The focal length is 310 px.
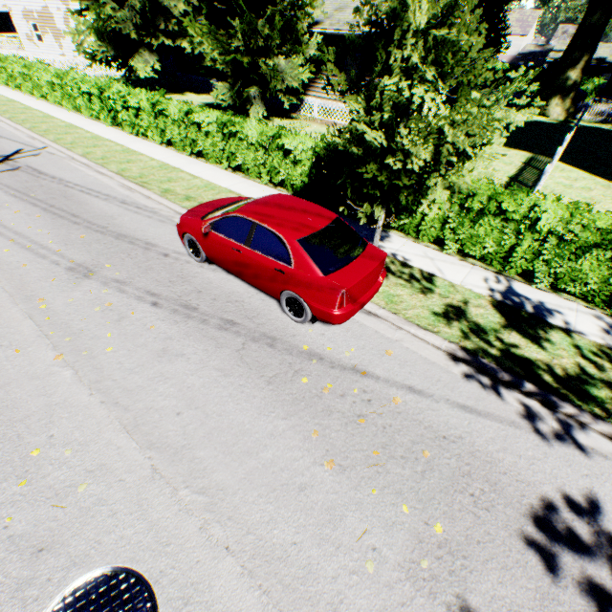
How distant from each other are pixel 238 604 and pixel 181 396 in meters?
2.54

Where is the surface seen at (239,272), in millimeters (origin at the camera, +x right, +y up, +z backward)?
(-1362, 696, -6270)

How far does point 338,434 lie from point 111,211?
8.87 meters

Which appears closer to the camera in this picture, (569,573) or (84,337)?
(569,573)

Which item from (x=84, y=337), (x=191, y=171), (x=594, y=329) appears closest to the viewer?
(x=84, y=337)

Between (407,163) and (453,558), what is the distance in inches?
212

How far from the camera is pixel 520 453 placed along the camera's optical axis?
167 inches

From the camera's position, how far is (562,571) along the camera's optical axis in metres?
3.30

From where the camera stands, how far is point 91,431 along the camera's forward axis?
410cm

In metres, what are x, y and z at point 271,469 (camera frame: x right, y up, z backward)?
(-0.44, -2.07, -3.89)

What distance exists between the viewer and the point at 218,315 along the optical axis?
5926 millimetres

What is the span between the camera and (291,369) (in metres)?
5.06

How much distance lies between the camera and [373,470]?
3.95m

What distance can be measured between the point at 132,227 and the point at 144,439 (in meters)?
6.28

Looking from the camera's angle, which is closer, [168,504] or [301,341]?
[168,504]

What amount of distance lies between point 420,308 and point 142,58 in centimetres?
2631

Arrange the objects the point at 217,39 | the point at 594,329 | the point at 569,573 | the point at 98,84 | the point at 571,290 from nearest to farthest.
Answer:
the point at 569,573, the point at 594,329, the point at 571,290, the point at 98,84, the point at 217,39

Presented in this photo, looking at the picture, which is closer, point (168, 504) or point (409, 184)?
point (168, 504)

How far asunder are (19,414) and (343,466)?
4483 mm

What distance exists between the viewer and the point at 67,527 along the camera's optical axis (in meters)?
3.32

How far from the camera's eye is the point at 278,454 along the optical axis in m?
4.03

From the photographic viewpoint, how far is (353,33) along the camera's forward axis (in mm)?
4523

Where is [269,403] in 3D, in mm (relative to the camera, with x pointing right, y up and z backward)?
(-551, -1452, -4578)
